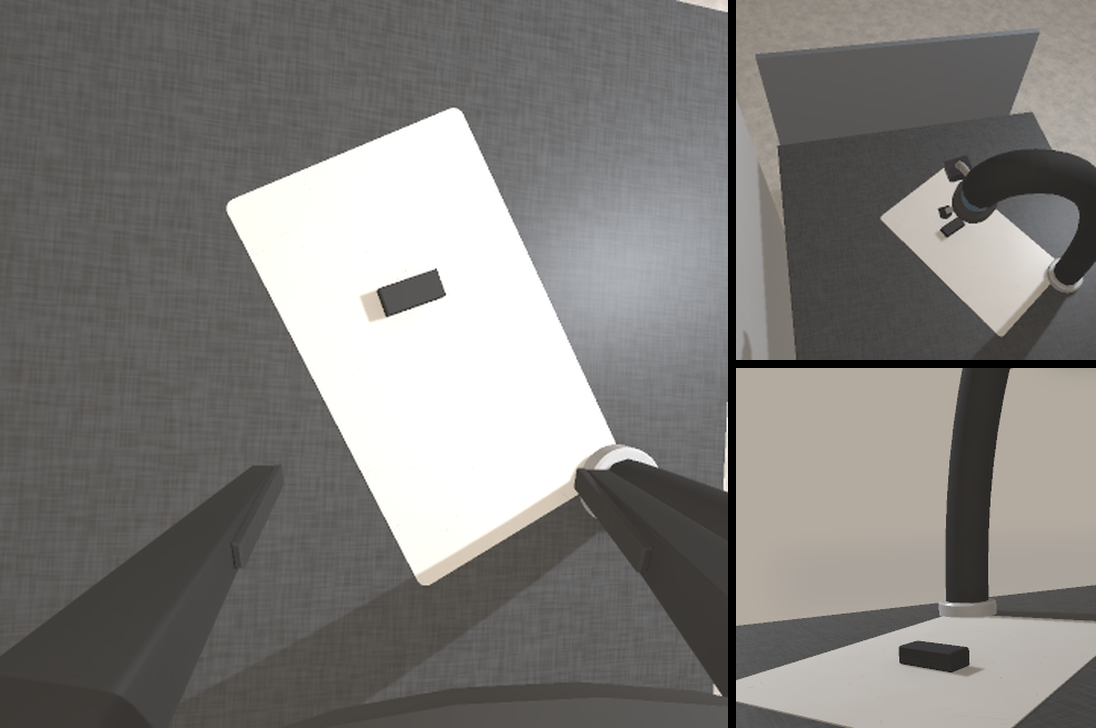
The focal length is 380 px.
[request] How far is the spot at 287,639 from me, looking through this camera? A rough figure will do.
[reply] Close to 15 in.
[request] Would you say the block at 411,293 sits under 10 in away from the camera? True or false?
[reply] false
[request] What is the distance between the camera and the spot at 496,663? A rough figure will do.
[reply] Somewhere near 16 in.
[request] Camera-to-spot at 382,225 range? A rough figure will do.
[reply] 15 in or so.
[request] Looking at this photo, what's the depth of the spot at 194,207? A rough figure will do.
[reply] That's 15 in.
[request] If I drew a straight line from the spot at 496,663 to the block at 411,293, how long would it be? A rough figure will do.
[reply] ~16 in
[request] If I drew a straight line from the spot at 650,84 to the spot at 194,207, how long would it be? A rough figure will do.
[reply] About 21 in apart.
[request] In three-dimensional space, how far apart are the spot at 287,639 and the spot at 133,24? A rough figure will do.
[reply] Straight line: 24 in.
